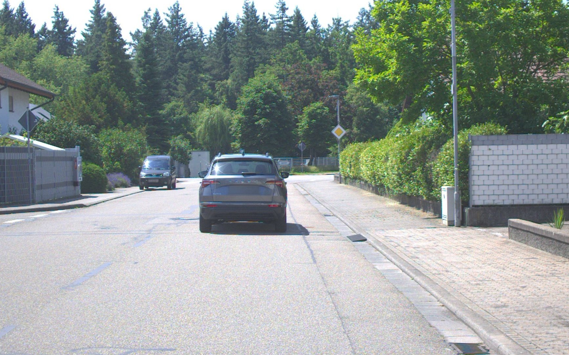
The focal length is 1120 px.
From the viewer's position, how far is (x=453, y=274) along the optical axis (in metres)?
14.1

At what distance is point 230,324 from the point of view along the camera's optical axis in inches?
403

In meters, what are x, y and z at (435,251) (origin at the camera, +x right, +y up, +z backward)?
(2.34, -1.14, -17.44)

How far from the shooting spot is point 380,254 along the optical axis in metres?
17.5

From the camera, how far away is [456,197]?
914 inches

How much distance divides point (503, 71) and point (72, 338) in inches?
696

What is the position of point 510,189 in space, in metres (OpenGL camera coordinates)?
(4.56, -0.24, -22.74)

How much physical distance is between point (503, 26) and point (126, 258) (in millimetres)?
12623

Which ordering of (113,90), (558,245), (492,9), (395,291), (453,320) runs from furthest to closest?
(113,90), (492,9), (558,245), (395,291), (453,320)

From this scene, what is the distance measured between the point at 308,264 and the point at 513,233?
5998 millimetres

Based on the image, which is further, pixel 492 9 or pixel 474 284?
pixel 492 9

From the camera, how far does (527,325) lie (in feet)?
32.2

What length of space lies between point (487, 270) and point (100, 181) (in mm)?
39147

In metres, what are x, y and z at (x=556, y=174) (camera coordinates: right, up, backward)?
(5.49, 0.05, -22.76)

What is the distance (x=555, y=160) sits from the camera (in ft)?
74.7

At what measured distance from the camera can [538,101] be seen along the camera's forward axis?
2524 cm

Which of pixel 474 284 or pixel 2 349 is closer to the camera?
pixel 2 349

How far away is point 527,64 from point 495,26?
193 cm

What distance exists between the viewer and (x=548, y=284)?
12729 millimetres

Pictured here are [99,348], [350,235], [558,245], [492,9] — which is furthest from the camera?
[492,9]

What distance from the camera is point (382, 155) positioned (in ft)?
132

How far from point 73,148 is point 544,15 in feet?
77.5

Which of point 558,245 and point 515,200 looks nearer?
point 558,245
